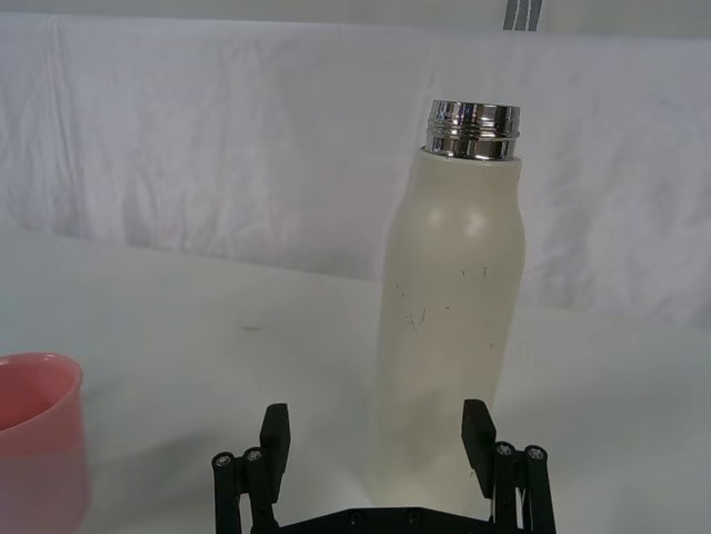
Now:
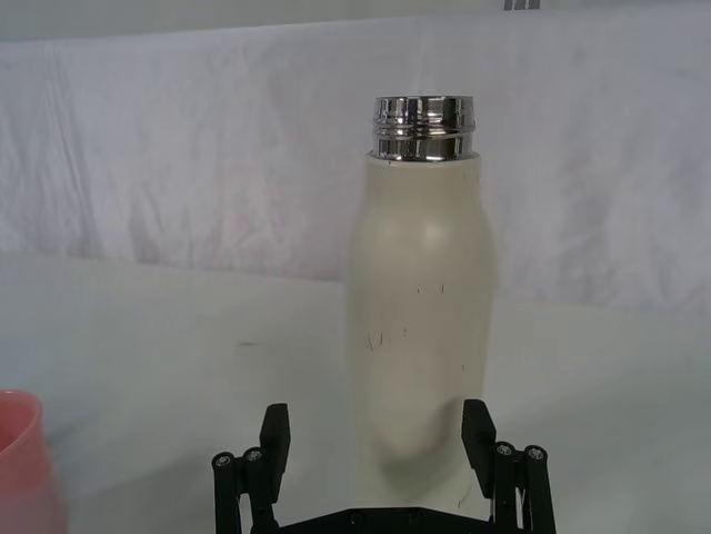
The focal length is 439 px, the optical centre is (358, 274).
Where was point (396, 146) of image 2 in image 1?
[449, 144]
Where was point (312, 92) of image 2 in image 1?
[320, 90]
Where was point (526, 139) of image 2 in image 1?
[521, 150]
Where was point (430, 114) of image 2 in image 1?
[484, 118]
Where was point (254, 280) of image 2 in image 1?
[250, 270]
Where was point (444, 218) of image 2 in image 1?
[489, 211]
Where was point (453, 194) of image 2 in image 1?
[498, 190]
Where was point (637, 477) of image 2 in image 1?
[618, 462]
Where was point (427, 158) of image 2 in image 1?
[476, 157]
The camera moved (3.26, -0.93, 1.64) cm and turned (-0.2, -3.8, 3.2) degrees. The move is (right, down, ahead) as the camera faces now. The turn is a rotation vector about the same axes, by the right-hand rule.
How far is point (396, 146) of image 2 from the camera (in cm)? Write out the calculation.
Same point in image 1: (449, 144)
Lens distortion: small
With the camera's turn undone = (449, 144) rotated by (0.2, 3.8, -3.2) degrees = (472, 135)
Disparity in x = 472 - 396 = 76 px
Pixels from centre = 472 - 358 = 114 px
Depth = (focal length * move right - pixels from centre * move ahead) / disparity = (439 * 3.26 - 114 * 1.64) / 76 = (1431.14 - 186.96) / 76 = 1244.18 / 76 = 16.4 cm
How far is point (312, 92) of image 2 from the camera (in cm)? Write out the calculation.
Same point in image 1: (320, 90)
Lens distortion: small
With the camera's turn undone = (320, 90) rotated by (0.2, 3.8, -3.2) degrees = (339, 91)
Disparity in x = 339 - 312 = 27 px
Pixels from centre = 339 - 358 = -19 px
Depth = (focal length * move right - pixels from centre * move ahead) / disparity = (439 * 3.26 - (-19) * 1.64) / 27 = (1431.14 - (-31.16)) / 27 = 1462.3 / 27 = 54.2 cm
